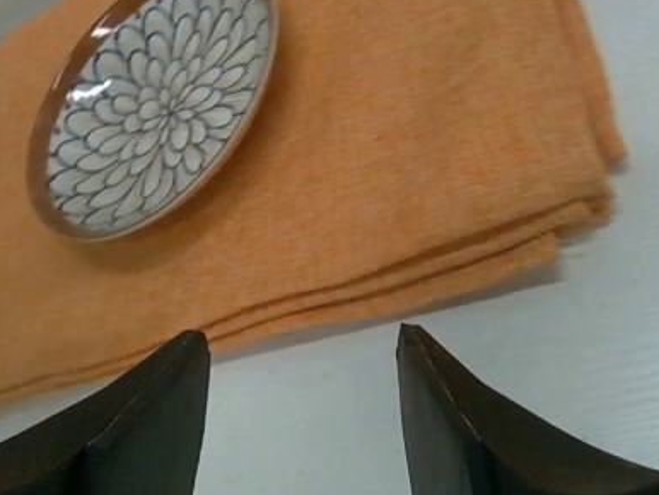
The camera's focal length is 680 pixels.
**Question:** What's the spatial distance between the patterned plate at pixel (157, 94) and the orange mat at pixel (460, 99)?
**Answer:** Close to 230 mm.

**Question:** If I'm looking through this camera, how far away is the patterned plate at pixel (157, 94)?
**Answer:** 455 mm from the camera.

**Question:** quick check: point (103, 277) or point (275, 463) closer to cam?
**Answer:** Point (275, 463), I think.

